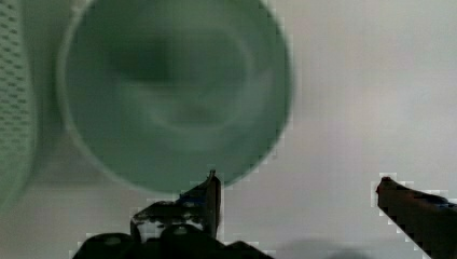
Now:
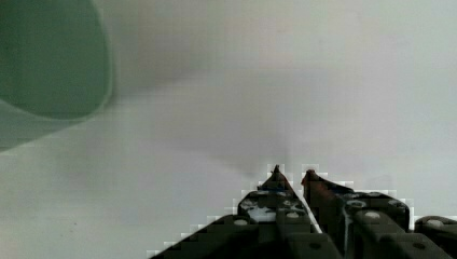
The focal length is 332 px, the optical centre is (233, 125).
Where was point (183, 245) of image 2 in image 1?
on the gripper
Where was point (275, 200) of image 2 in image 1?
on the gripper
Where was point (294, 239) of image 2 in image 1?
on the gripper
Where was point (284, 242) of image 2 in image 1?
on the gripper
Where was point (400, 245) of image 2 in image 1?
on the gripper
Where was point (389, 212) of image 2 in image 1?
on the gripper
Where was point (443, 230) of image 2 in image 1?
on the gripper
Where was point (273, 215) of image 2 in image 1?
on the gripper
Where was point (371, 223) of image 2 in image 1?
on the gripper
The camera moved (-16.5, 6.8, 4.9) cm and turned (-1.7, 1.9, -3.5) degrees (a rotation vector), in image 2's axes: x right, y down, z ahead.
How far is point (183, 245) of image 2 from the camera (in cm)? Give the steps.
In image 1: it moves with the camera, so can't triangulate
Depth by eye ≈ 9.5 cm
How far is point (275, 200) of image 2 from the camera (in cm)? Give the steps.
In image 1: it moves with the camera, so can't triangulate
Depth by eye ≈ 12.9 cm
